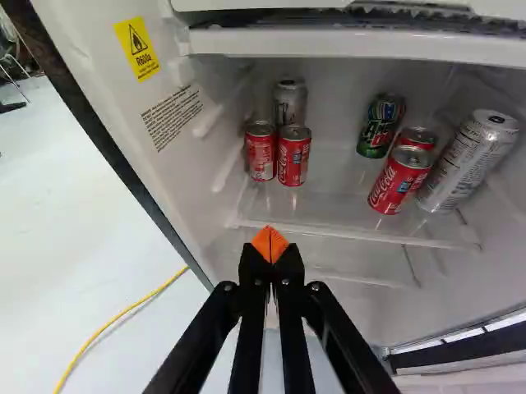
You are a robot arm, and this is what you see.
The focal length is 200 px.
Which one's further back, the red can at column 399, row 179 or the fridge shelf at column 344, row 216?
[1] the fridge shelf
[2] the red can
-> [1]
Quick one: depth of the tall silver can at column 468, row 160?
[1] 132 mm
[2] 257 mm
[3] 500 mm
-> [2]
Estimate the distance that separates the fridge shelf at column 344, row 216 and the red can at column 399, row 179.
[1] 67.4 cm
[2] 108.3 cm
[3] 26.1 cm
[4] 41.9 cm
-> [3]
